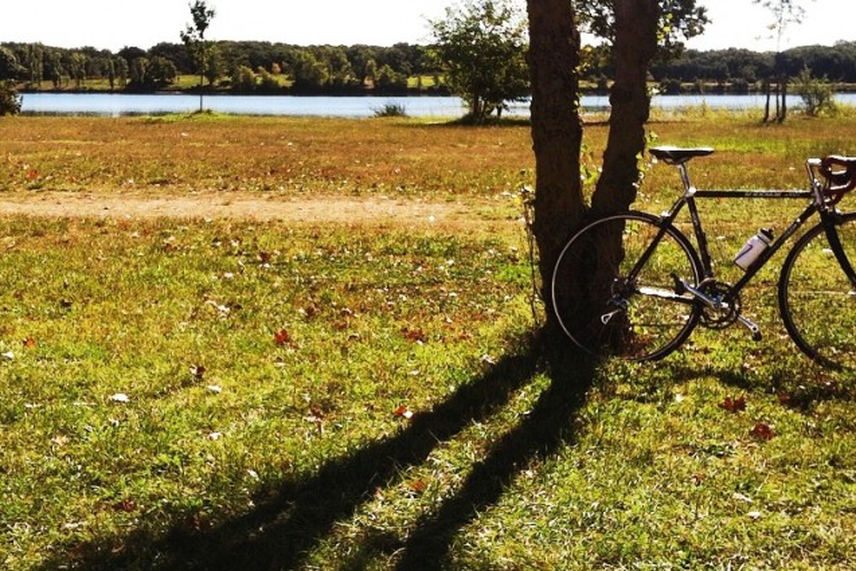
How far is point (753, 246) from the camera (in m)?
5.60
